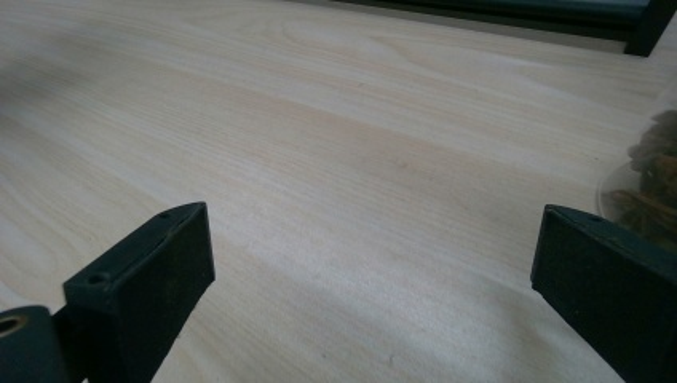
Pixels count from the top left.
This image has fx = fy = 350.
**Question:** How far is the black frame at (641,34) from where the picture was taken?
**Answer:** 159 millimetres

